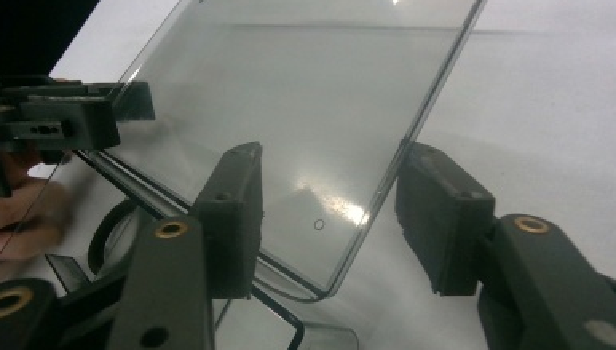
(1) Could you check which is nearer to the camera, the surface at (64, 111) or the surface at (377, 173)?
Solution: the surface at (377, 173)
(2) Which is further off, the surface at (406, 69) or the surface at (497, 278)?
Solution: the surface at (406, 69)
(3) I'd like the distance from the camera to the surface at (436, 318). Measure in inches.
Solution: about 4.1 inches
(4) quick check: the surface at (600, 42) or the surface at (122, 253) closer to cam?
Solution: the surface at (600, 42)
